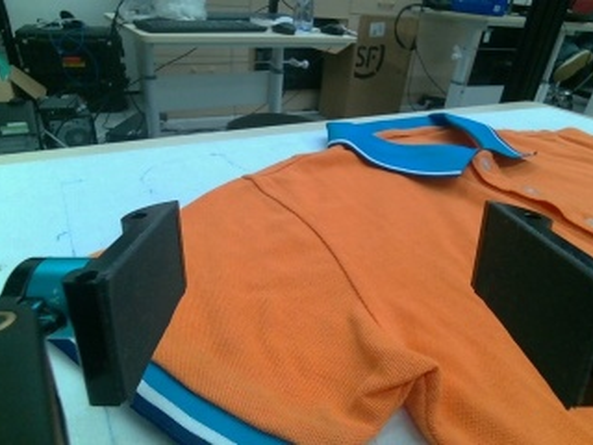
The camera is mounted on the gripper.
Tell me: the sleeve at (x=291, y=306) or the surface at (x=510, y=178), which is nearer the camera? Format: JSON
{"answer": "sleeve at (x=291, y=306)"}
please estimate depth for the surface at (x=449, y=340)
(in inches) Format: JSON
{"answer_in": 7.0}
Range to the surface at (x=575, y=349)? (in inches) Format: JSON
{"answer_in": 2.9}
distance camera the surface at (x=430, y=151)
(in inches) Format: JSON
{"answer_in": 13.3}
